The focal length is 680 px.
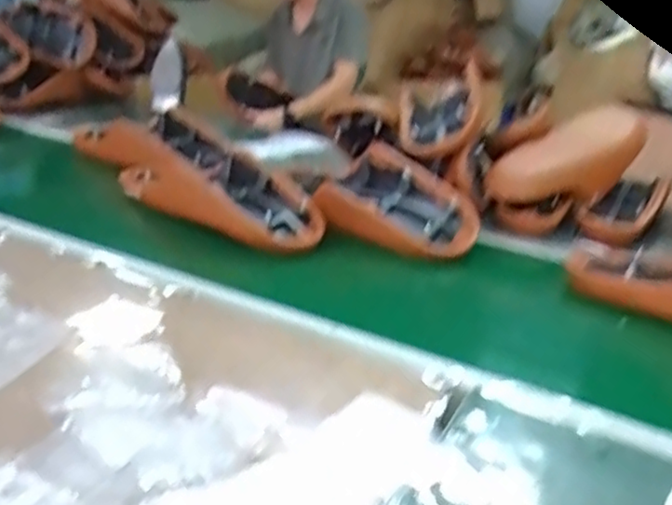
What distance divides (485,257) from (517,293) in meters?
0.10

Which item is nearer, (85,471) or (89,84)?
(85,471)

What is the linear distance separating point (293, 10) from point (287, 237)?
1395mm

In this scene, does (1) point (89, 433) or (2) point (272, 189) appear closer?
(1) point (89, 433)

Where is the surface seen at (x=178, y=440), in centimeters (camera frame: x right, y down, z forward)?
(-15.9, 18.9, 68.3)

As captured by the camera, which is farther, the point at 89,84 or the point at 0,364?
the point at 89,84

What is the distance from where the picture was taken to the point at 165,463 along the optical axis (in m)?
0.65

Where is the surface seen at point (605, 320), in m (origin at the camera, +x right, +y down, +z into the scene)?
(0.498, 0.127, 1.252)

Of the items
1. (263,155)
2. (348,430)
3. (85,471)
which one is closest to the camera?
(85,471)

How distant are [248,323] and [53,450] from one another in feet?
1.10

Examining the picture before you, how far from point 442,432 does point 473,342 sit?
61.5cm

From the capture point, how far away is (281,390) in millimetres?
790

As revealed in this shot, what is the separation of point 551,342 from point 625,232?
0.27 metres

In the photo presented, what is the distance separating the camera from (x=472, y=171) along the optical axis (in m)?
1.42

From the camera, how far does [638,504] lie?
2.124ft

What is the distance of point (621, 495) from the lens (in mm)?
659

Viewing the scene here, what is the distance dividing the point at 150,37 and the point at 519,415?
2.08m

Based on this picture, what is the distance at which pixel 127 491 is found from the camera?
0.62 metres

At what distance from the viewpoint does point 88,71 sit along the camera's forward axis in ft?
7.40

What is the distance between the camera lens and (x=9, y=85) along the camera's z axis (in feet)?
7.26

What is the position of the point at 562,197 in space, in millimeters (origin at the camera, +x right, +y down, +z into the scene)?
(482, -116, 1439)

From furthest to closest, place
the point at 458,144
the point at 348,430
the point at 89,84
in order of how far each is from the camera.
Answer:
the point at 89,84, the point at 458,144, the point at 348,430

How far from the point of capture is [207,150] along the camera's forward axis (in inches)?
63.99
